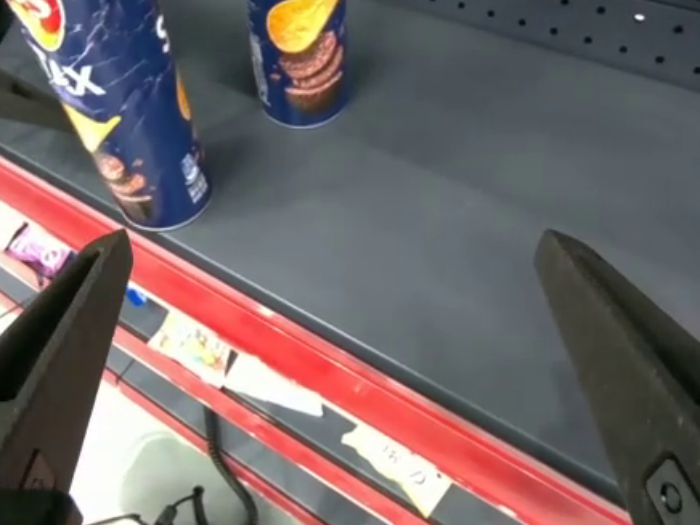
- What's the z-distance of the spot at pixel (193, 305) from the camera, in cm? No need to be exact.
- Its depth is about 33 cm.
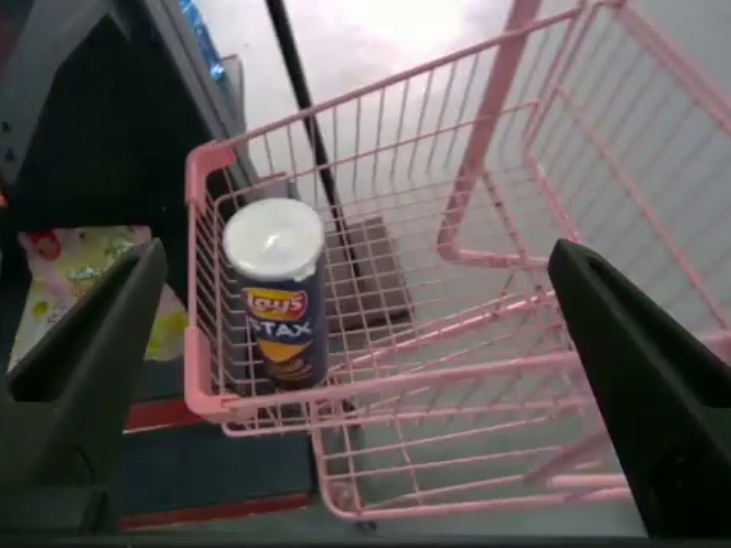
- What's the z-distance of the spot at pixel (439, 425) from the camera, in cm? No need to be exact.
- Its depth is about 104 cm.
